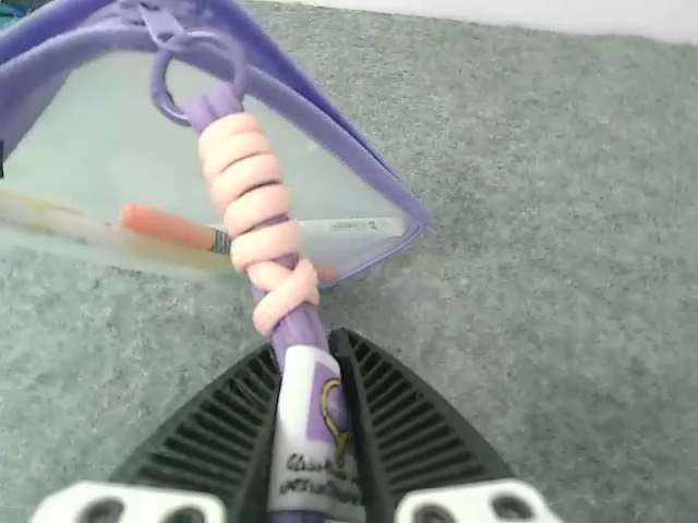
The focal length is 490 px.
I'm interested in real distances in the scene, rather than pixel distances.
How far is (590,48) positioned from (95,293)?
43.0cm

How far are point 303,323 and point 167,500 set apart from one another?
49 millimetres

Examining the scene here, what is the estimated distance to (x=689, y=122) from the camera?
1.178 feet

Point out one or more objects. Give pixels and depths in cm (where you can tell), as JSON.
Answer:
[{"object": "orange-capped pen", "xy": [175, 227]}, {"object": "pink-coiled purple zip strap", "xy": [256, 207], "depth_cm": 11.5}]

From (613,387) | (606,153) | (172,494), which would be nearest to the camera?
(172,494)

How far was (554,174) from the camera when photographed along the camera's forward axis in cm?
35.1

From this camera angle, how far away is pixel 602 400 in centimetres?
27.5

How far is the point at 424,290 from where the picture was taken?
12.66 inches

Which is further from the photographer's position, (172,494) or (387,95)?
(387,95)

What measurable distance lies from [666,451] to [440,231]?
0.585 ft

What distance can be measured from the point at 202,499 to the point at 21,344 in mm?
320

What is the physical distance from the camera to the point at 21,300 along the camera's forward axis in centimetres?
34.8

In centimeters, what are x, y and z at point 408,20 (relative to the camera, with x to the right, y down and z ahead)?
(5.9, -21.8, 45.5)

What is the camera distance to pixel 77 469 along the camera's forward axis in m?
0.29

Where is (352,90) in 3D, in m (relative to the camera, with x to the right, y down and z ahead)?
(0.007, -0.141, 0.418)

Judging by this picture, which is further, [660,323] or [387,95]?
[387,95]

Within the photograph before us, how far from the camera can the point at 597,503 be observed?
0.821 feet

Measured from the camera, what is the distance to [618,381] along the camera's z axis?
0.28 meters
